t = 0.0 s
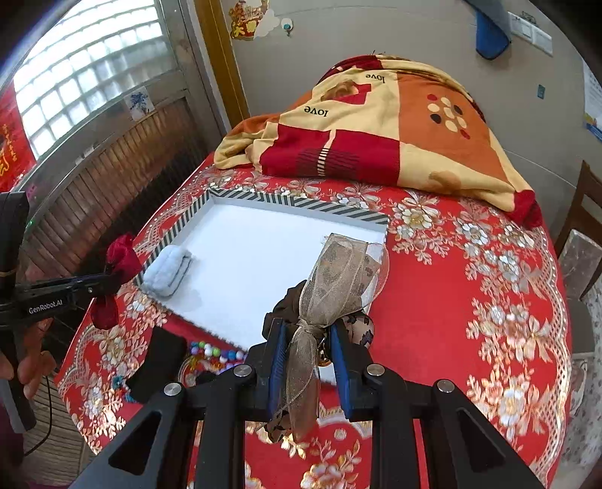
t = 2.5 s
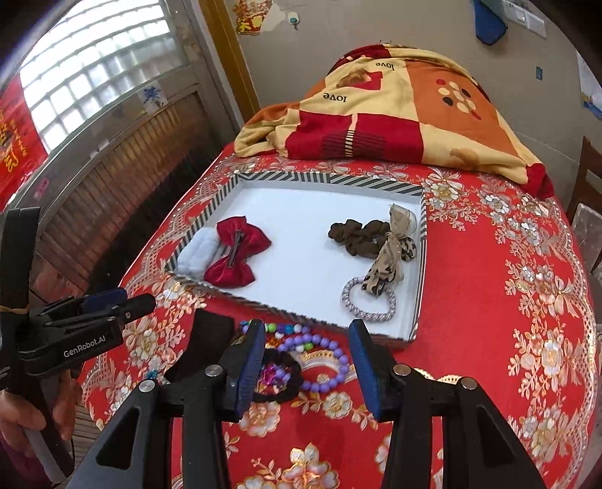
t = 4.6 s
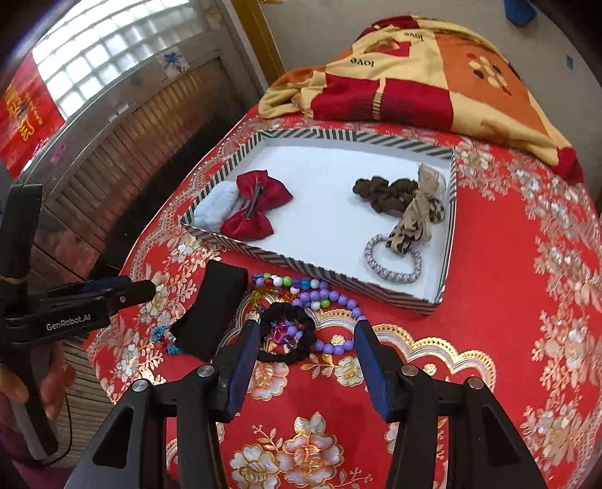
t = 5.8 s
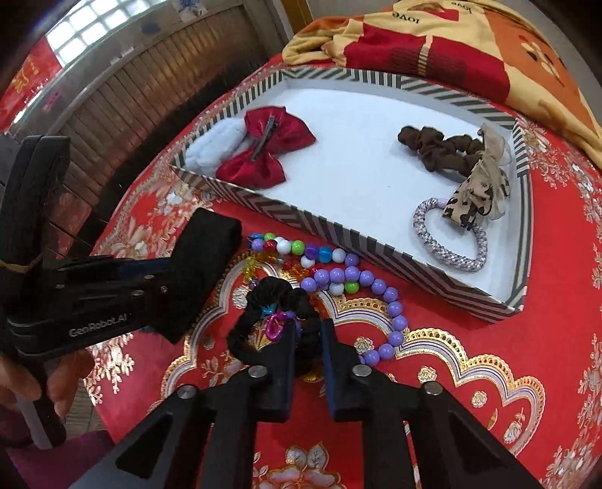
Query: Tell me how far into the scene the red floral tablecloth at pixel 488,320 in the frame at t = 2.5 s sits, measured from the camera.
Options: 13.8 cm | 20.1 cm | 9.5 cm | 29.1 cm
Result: 20.1 cm
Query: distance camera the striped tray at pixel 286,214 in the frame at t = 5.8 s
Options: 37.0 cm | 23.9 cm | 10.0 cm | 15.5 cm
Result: 15.5 cm
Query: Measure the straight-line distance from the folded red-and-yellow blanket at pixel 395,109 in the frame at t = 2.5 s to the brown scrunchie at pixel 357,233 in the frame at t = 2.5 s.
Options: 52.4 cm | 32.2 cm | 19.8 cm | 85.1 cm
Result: 32.2 cm
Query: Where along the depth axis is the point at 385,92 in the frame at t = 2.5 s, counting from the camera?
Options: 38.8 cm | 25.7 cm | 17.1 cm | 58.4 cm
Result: 38.8 cm
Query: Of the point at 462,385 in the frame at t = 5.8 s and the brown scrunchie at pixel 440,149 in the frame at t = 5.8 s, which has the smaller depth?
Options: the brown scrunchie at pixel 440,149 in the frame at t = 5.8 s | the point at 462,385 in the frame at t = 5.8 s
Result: the point at 462,385 in the frame at t = 5.8 s
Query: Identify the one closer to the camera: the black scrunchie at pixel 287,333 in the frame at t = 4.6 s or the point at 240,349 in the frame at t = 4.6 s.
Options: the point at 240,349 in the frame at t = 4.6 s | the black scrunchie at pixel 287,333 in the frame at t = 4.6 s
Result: the point at 240,349 in the frame at t = 4.6 s
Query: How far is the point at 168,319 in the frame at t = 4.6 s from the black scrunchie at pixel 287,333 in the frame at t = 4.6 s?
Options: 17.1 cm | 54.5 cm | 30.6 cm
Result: 17.1 cm
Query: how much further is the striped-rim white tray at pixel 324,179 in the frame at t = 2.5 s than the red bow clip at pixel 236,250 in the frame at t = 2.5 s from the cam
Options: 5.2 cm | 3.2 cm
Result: 5.2 cm
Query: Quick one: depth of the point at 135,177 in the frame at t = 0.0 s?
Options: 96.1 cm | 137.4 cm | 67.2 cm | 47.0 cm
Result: 47.0 cm
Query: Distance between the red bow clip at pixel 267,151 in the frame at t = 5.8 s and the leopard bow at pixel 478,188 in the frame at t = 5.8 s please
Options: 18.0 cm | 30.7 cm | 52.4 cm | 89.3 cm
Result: 18.0 cm
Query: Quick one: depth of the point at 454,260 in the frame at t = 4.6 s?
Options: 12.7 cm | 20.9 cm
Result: 20.9 cm
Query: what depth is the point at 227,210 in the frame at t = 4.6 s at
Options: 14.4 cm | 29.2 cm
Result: 29.2 cm
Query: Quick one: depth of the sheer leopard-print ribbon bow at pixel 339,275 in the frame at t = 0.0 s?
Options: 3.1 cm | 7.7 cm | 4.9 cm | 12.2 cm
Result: 12.2 cm
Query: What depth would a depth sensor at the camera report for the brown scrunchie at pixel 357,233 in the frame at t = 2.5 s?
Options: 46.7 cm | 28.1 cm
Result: 28.1 cm
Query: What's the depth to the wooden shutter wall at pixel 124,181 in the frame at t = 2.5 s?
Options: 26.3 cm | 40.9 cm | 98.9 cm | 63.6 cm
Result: 40.9 cm
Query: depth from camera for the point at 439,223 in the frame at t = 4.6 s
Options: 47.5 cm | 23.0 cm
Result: 23.0 cm
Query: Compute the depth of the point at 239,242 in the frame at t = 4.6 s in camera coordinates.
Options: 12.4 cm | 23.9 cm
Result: 23.9 cm
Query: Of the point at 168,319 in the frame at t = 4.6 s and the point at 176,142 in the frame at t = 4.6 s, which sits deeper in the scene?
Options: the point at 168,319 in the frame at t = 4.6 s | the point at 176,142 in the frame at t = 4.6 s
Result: the point at 176,142 in the frame at t = 4.6 s
